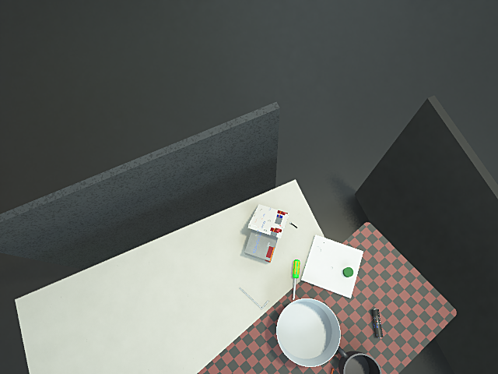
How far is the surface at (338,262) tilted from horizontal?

0 degrees.

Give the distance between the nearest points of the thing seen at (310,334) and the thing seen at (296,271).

0.6 cm.

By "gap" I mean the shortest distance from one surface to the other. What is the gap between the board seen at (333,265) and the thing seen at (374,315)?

5.5 cm.

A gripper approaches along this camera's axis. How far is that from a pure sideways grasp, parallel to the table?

71 degrees.

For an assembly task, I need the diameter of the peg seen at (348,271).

2.4 cm.

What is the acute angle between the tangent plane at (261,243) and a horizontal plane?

0 degrees.

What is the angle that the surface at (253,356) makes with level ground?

0 degrees.

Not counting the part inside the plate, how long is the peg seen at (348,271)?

1.8 cm.

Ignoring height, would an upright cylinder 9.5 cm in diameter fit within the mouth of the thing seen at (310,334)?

Yes.

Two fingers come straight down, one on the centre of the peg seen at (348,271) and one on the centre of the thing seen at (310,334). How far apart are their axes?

18.0 cm.

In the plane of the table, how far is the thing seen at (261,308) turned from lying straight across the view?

42 degrees.

